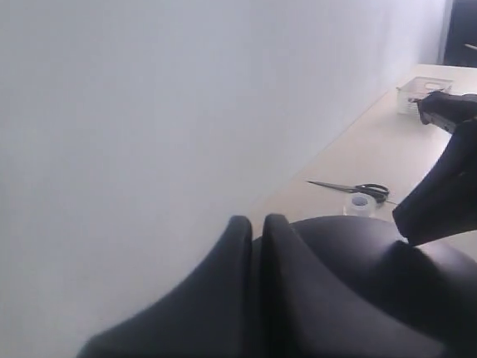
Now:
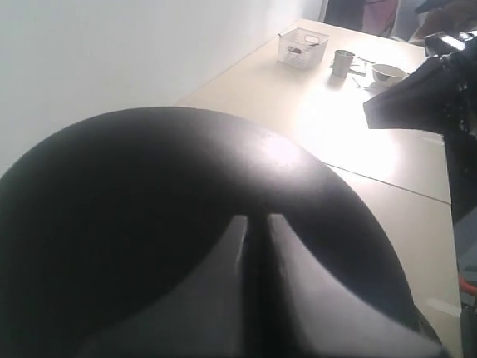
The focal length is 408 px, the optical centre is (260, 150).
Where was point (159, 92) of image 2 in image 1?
[288, 159]
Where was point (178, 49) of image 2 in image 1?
[302, 118]
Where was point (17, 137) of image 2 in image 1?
[180, 214]
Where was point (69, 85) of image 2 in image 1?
[217, 165]
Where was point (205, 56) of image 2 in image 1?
[326, 119]
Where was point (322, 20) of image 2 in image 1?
[442, 59]
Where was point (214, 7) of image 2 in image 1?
[333, 74]
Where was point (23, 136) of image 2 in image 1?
[185, 212]
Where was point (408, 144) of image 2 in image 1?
out of view
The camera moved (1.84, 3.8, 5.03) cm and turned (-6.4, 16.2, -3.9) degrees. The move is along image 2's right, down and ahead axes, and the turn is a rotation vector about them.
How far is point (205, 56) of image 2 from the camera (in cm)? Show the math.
In image 1: (326, 119)
Lens distortion: small
Without the rotation = (326, 119) rotated by (6.4, -16.2, 3.9) degrees = (213, 73)
Shift in y = 73 - 56 = 17 px
Pixels from centre = 73 - 150 = -77 px
Depth = (focal length * move down - pixels from centre * move ahead) / shift = (408 * 3.8 - (-77) * 5.03) / 17 = (1550.4 - (-387.31)) / 17 = 1937.71 / 17 = 114.0 cm
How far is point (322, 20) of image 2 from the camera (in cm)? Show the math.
In image 1: (442, 59)
Lens distortion: small
Without the rotation = (442, 59) rotated by (6.4, -16.2, 3.9) degrees = (326, 27)
Shift in y = 27 - 20 = 7 px, too small to triangulate
Depth: about 236.5 cm
